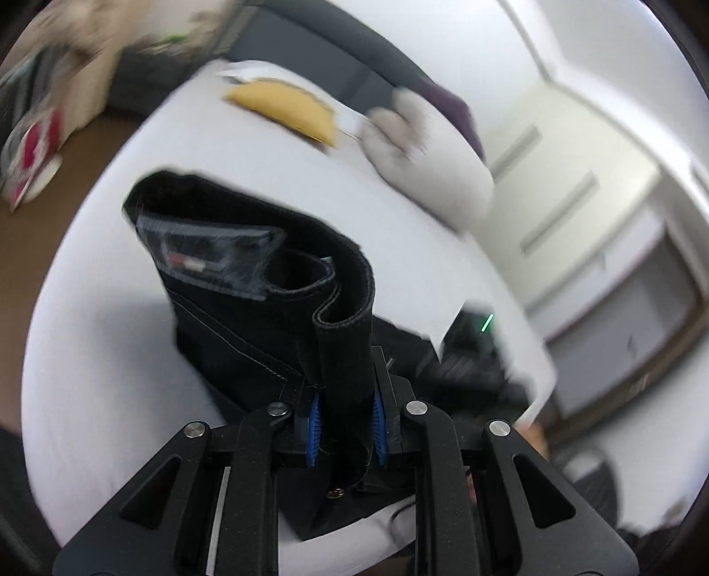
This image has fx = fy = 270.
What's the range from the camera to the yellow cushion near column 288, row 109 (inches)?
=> About 33.4 in.
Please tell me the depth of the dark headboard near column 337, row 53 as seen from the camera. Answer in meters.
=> About 1.382 m.
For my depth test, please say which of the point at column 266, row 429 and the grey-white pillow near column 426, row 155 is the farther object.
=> The grey-white pillow near column 426, row 155.
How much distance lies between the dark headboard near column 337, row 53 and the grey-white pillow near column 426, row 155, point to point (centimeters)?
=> About 119.0 cm.
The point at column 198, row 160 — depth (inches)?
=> About 18.2 in.
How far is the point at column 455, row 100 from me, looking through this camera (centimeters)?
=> About 111.5 cm.
